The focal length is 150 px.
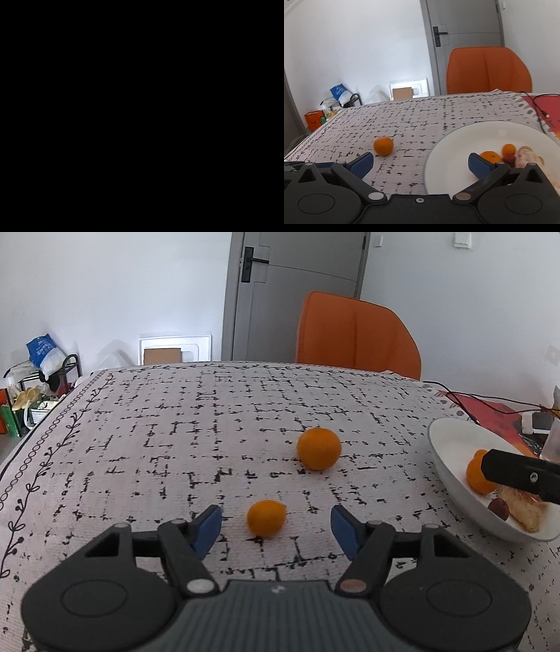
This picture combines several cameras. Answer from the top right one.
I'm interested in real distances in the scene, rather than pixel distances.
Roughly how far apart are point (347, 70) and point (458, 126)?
1.89m

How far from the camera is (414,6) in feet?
4.39

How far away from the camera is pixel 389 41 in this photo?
61.06 inches

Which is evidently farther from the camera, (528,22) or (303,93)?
(303,93)

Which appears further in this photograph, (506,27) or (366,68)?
(366,68)

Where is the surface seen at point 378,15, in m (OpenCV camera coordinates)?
(-0.508, -1.138, 1.414)

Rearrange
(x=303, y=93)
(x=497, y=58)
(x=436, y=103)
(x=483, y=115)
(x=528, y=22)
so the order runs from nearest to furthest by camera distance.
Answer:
(x=483, y=115), (x=436, y=103), (x=497, y=58), (x=528, y=22), (x=303, y=93)

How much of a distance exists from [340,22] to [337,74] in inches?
29.06

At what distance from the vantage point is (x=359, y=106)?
559mm

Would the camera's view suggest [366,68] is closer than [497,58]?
No

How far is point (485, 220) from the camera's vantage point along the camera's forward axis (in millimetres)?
38

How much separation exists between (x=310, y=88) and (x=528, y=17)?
291.0 centimetres

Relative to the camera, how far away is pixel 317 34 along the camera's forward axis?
5.008 ft

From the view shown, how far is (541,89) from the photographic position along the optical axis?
831mm

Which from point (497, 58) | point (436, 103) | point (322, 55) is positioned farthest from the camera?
point (322, 55)

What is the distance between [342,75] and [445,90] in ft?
4.56

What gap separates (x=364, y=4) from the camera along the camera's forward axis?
4.422 ft

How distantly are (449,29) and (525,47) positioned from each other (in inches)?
32.05

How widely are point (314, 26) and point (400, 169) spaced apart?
240.7cm

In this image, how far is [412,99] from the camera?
0.52 metres

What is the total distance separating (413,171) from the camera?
0.22 meters

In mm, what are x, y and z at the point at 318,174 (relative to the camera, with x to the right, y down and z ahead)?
(-57, 34, 62)

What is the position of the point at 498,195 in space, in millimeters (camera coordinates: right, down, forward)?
(33, 36, 51)
